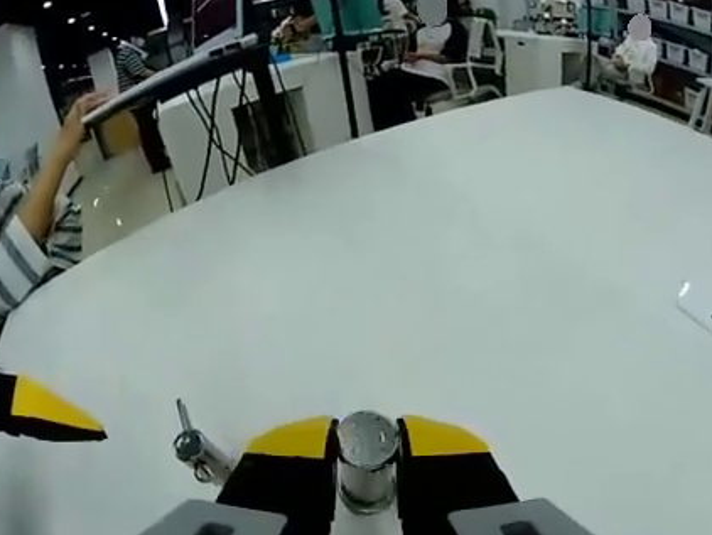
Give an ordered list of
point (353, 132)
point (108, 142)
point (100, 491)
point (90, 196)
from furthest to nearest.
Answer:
point (108, 142) → point (90, 196) → point (353, 132) → point (100, 491)

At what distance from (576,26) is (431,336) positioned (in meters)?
4.118

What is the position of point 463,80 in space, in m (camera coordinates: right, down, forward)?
(0.691, -1.190, 1.980)

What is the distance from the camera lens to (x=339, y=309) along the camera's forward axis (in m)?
0.237

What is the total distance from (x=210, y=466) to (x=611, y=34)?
389.5cm

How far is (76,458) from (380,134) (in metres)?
0.528

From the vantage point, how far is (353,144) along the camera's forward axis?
485 mm

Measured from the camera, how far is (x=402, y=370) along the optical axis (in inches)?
7.57

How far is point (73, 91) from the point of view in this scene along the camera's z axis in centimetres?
325.4

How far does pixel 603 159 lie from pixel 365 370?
40.6 cm

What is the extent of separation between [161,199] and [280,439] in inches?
107.87

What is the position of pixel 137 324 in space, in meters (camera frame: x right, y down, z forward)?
(-0.180, 0.048, 0.253)

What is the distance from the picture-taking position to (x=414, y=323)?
0.218m

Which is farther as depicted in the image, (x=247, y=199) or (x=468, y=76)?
(x=468, y=76)

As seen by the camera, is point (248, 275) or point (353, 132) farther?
point (353, 132)

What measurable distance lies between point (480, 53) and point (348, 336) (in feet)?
10.540

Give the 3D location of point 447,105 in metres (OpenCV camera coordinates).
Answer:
(0.626, -1.088, 2.175)

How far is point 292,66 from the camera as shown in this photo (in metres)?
1.653

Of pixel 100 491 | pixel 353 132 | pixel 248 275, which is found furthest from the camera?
pixel 353 132

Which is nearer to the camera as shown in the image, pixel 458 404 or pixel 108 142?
pixel 458 404

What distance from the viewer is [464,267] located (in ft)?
0.822

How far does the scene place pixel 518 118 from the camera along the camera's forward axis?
50.4cm

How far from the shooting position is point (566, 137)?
0.426 metres
